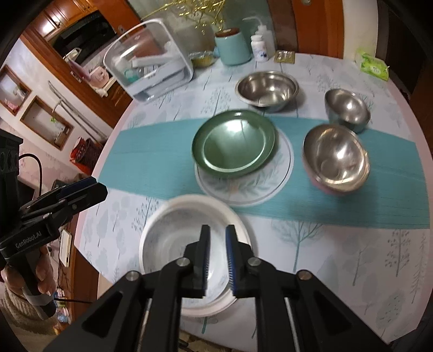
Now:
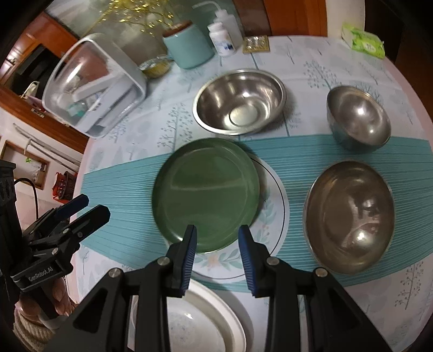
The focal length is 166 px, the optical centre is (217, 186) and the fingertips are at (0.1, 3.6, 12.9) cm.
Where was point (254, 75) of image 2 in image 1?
[279, 76]
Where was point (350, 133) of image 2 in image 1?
[340, 117]
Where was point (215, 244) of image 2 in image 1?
[237, 174]
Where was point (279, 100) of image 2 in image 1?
[294, 92]
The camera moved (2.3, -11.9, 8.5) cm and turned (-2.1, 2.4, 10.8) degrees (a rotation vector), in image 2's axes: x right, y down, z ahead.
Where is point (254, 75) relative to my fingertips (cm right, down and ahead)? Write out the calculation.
In image 1: (279, 76)
Lens distortion: too large to triangulate
Depth ~ 23.4 cm
Right of the camera ~ 6.4 cm
Down from the camera ~ -19.2 cm
From the fingertips = (right, down, depth) - fingertips = (6.4, -19.2, 23.4) - (0.1, 3.6, 12.9) = (6.3, -22.8, 10.5) cm
If I closed now, would that point be between the fingertips? no
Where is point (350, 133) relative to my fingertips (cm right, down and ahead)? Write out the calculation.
In image 1: (340, 117)
Lens distortion: too large to triangulate
Depth ~ 14.7 cm
Right of the camera ~ 16.4 cm
Down from the camera ~ -6.5 cm
From the fingertips = (right, down, depth) - fingertips = (16.4, -6.5, 14.7) - (0.1, 3.6, 12.9) = (16.3, -10.1, 1.8) cm
If I closed now, would that point be between the fingertips? no
